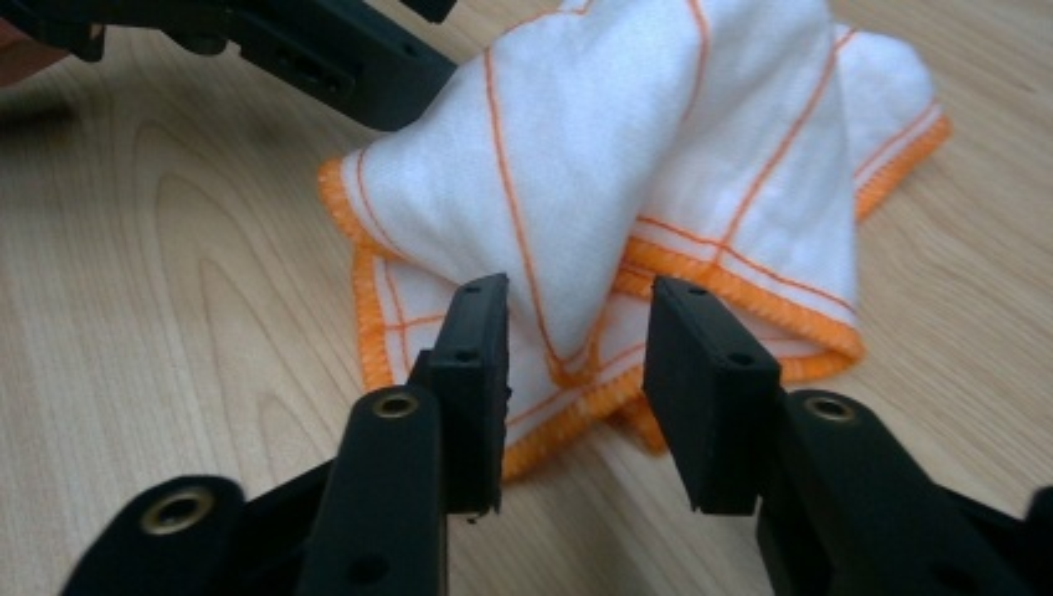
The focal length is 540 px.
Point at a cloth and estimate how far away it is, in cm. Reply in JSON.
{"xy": [671, 137], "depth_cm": 10.6}
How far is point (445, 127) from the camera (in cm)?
11.2
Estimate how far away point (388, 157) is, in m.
0.12
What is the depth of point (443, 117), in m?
0.11
